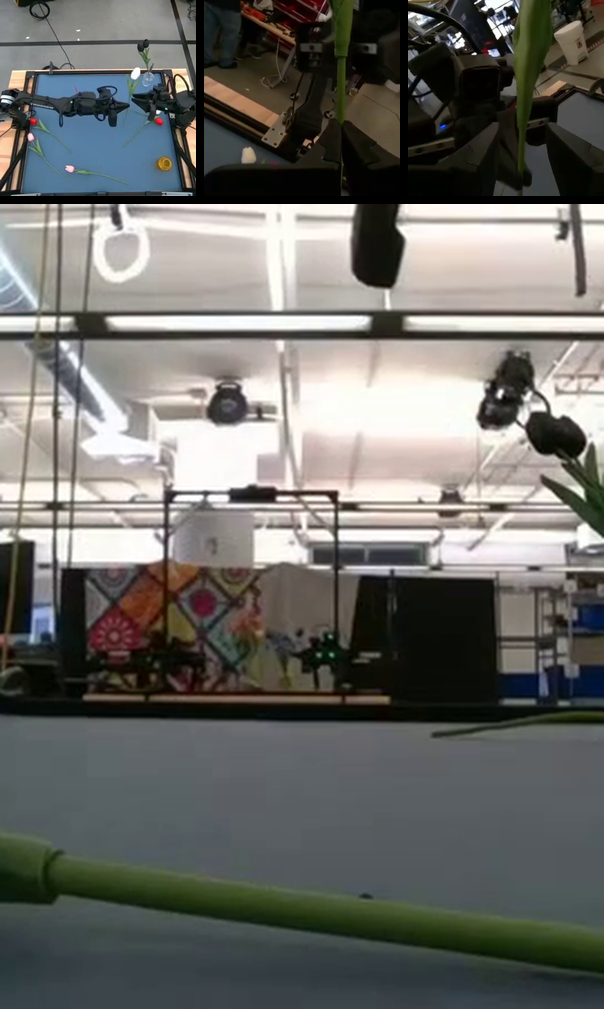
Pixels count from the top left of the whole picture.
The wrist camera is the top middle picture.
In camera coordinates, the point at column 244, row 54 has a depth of 3238 millimetres.
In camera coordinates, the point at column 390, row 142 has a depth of 2860 millimetres.
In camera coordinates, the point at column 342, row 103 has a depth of 103 millimetres.
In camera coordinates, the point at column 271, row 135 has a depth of 547 millimetres.
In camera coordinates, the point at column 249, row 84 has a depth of 2463 millimetres.
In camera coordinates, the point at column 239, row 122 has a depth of 553 millimetres.
